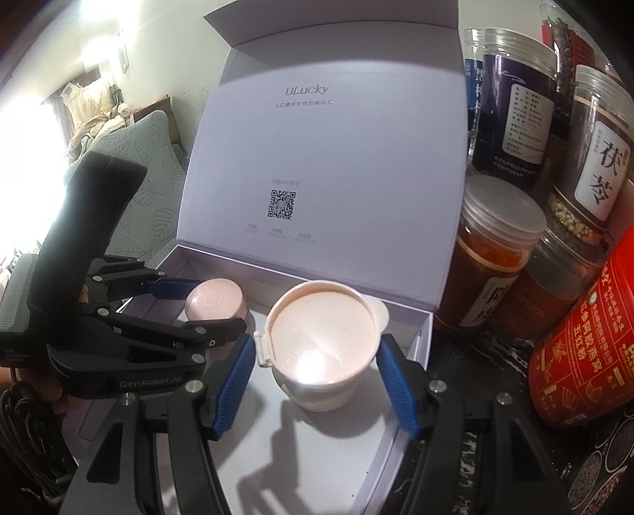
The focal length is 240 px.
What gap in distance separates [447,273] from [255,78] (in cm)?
21.4

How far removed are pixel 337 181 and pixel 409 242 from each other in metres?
0.057

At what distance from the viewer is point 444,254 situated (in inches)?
4.91

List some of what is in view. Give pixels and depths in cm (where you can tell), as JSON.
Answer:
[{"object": "box floor", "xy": [277, 455], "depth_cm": 13.3}, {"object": "red canister", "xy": [587, 352]}, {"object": "pink flip lid", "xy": [323, 336], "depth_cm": 11.7}]

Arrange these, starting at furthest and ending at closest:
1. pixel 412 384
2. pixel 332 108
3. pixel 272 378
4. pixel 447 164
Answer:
pixel 272 378 → pixel 332 108 → pixel 447 164 → pixel 412 384

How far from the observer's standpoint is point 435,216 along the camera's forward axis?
12.4 cm

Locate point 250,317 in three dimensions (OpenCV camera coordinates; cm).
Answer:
(-5.7, 3.9, 20.9)

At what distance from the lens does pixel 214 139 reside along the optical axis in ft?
0.579

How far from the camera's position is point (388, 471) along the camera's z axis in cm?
8.5

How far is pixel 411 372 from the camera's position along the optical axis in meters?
0.083

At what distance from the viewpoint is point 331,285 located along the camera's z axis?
0.131 metres

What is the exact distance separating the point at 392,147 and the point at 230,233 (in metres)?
0.130

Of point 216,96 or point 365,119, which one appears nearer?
point 365,119

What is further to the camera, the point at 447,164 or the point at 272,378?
the point at 272,378

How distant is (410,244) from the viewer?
0.132m

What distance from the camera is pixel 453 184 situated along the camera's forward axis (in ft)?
0.382

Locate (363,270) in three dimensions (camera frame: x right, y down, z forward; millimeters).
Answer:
(29, -2, 144)

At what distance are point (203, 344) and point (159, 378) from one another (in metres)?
0.039
